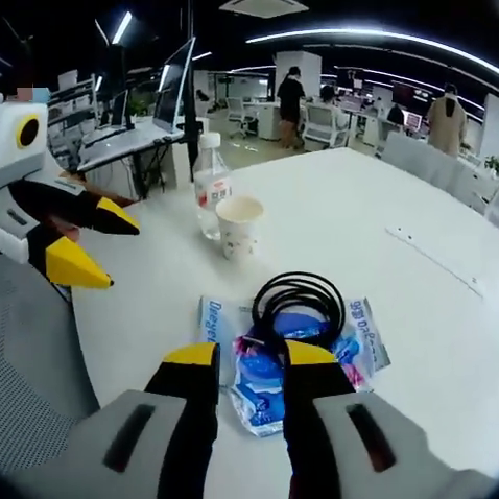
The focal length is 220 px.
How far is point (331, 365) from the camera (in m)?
0.073
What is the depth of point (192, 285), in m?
0.301
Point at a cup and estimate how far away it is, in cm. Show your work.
Position in the image: (239, 213)
Endpoints: (237, 196), (247, 258)
Apparent size = sqrt((247 - 237)**2 + (258 - 196)**2) = 63 px
Actual size ~ 9.5 cm
Distance = focal length * actual size / apparent size = 220 * 9.5 / 63 = 33.2 cm
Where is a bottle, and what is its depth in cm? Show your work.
Position in the image: (211, 171)
Endpoints: (194, 186), (231, 186)
Apparent size = 231 - 194 = 37 px
Actual size ~ 5.6 cm
Distance = focal length * actual size / apparent size = 220 * 5.6 / 37 = 33.3 cm
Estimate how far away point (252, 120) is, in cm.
409.6
